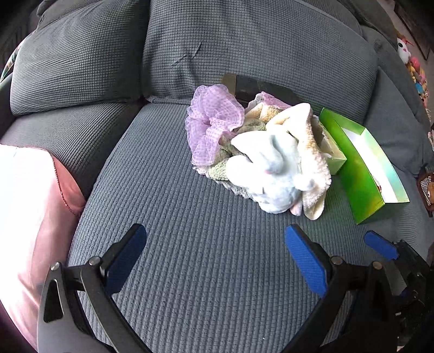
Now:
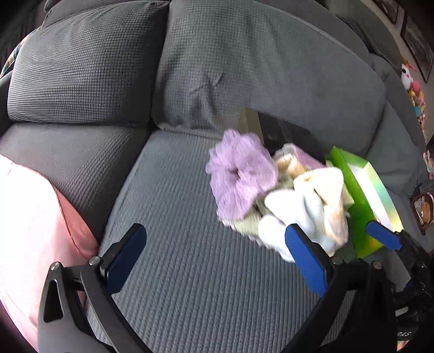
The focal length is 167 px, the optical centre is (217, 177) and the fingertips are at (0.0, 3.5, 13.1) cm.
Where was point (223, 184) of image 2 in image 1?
[196, 134]
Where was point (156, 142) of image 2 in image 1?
[145, 112]
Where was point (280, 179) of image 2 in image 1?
[251, 124]
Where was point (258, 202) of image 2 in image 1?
[228, 146]
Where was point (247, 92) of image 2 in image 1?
[225, 58]
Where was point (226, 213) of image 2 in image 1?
[199, 159]
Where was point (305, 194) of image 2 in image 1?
[276, 134]
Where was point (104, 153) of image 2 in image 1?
[97, 125]
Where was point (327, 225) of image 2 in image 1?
[303, 165]
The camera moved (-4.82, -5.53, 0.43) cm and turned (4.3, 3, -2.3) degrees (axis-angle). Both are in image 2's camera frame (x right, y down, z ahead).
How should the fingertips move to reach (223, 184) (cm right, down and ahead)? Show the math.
Same point in image 1: (196, 134)
Lens distortion: small
Corrected for the turn = (196, 134) rotated by (-4.3, -3, 2.3) degrees = (189, 146)
Disparity in y = 146 - 184 = -38 px
Pixels from centre = 146 - 177 = -31 px
Depth = (focal length * move down - pixels from centre * move ahead) / disparity = (167 * (-5.53) - (-31) * 0.43) / (-38) = (-923.51 - (-13.33)) / (-38) = -910.18 / (-38) = 24.0 cm
Right of the camera = (x - centre x) * depth / focal length = (223 - 217) * 24.0 / 167 = 0.9 cm
Down from the camera = (y - centre y) * depth / focal length = (184 - 177) * 24.0 / 167 = 1.0 cm
From the fingertips = (right, down, depth) - fingertips = (0.9, 1.0, 24.0) - (0.0, 3.5, 13.1) = (0.9, -2.5, 10.9) cm
Between the fingers? no
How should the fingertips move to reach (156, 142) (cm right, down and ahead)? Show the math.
Same point in image 1: (145, 112)
Lens distortion: too large to triangulate
Depth ~ 33.6 cm
Right of the camera ~ -13.1 cm
Down from the camera ~ -7.6 cm
From the fingertips = (right, down, depth) - fingertips = (-13.1, -7.6, 33.6) - (0.0, 3.5, 13.1) = (-13.1, -11.1, 20.5) cm
Between the fingers? no
